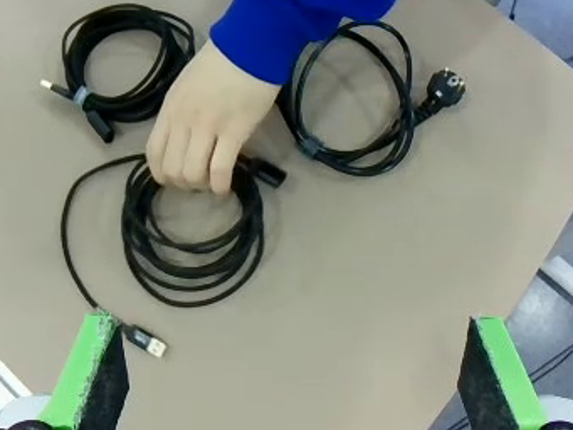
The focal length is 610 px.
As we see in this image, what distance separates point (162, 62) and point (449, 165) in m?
0.288

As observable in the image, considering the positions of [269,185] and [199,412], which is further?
[269,185]

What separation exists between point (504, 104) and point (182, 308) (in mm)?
373

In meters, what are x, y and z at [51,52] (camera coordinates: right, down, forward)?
(-0.235, -0.160, 0.564)

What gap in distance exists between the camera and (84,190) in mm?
527

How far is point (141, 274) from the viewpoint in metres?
0.509

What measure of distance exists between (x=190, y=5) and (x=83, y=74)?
0.429 ft

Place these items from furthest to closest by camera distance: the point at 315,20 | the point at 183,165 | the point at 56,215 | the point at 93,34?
the point at 93,34, the point at 56,215, the point at 183,165, the point at 315,20

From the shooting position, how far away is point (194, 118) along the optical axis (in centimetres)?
46.8

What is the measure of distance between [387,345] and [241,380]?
12.7 cm

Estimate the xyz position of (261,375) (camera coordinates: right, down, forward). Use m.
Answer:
(-0.021, 0.134, 0.497)

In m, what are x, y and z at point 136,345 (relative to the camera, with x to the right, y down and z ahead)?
(-0.124, 0.110, 0.494)

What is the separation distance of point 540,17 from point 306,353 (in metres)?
1.590

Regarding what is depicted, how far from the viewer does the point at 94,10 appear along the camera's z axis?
0.581 m

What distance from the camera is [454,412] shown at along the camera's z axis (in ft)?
4.526

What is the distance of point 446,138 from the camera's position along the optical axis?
1.877 feet

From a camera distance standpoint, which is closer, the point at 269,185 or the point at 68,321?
the point at 68,321

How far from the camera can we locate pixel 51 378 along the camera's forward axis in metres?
0.480

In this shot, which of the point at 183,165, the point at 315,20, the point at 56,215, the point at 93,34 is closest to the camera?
the point at 315,20

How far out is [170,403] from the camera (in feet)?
1.587

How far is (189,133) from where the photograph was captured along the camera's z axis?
47.2cm

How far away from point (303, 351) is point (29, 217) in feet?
0.882

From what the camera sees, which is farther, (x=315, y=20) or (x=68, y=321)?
(x=68, y=321)
